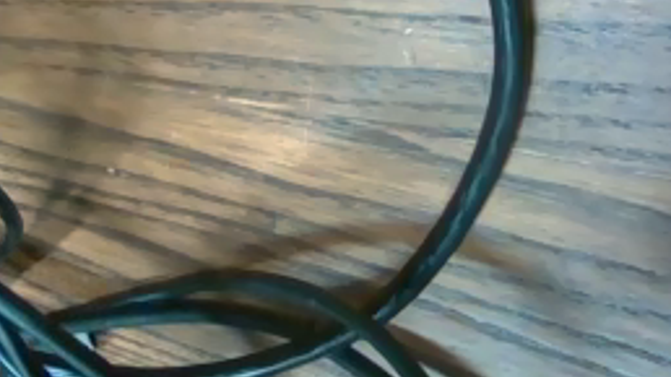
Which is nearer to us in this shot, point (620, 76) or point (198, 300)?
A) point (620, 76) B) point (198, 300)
A
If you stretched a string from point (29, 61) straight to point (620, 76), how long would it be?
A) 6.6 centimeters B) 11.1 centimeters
B
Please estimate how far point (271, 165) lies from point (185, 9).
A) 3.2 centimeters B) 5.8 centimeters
A
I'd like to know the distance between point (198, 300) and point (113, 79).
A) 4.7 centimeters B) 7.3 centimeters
A
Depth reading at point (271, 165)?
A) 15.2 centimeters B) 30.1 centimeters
A
